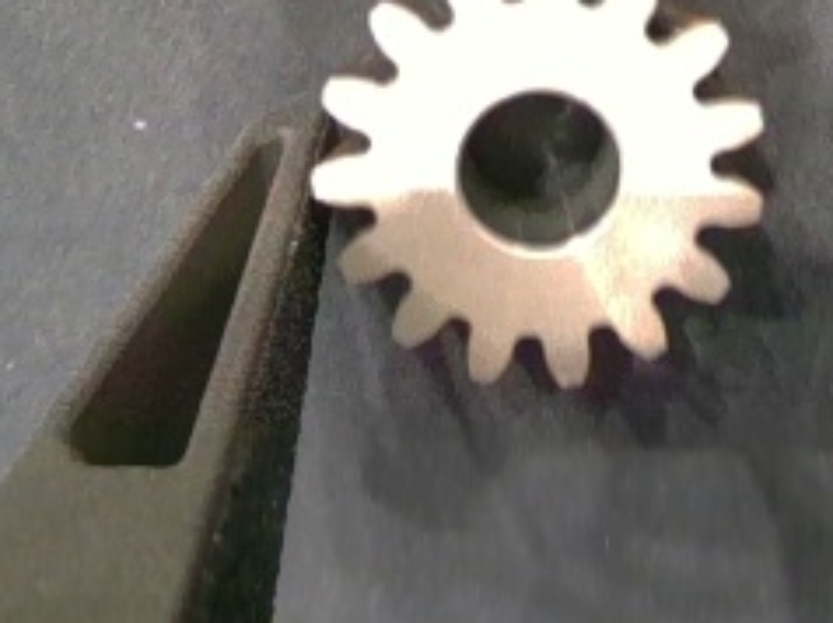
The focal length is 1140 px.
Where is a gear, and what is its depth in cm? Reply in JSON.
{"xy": [530, 180], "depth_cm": 12.7}
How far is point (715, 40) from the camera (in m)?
0.107
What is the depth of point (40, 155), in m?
0.132
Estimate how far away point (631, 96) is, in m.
0.107
